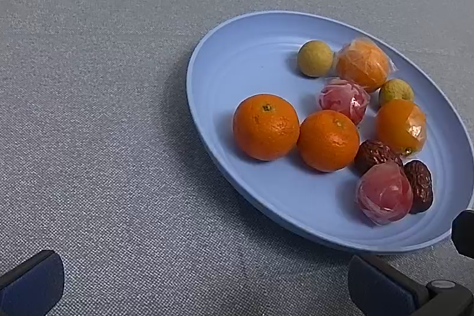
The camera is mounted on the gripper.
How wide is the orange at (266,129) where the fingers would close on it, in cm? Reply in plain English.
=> The orange at (266,129) measures 3.7 cm across.
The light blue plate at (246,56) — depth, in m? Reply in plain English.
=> Seen from the camera, the light blue plate at (246,56) lies at a depth of 0.303 m.
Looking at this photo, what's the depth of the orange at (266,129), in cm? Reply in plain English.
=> The orange at (266,129) appears at a camera distance of 23.4 cm.
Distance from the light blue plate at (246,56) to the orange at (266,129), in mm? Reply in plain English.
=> Straight-line distance, the orange at (266,129) to the light blue plate at (246,56): 88 mm.
